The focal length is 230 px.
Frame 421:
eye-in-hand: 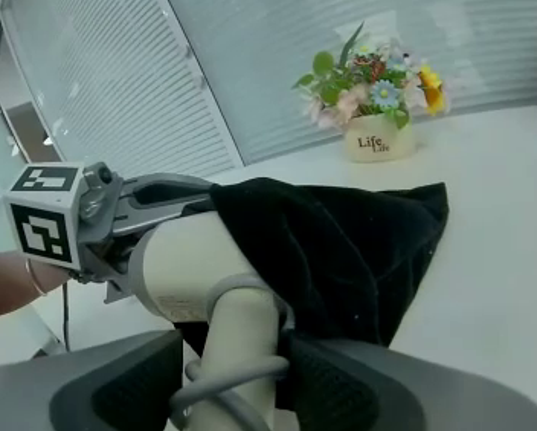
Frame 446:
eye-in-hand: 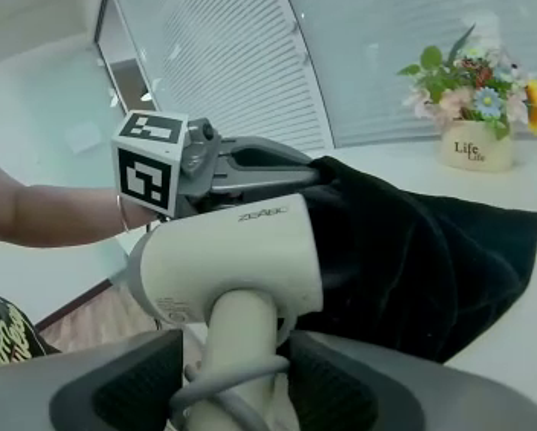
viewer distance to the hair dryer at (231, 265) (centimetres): 9.8
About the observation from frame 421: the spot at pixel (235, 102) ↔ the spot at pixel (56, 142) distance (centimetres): 119.9
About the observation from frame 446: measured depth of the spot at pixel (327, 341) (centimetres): 8.1
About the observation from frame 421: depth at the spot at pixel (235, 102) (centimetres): 60.0
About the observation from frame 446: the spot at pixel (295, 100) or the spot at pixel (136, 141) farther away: spot at pixel (295, 100)
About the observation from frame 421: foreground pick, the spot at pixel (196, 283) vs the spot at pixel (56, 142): spot at pixel (196, 283)
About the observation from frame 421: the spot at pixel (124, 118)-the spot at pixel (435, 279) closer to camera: spot at pixel (435, 279)
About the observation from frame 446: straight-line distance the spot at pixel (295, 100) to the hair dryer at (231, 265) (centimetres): 71.2
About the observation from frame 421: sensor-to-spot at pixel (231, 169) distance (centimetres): 71.0
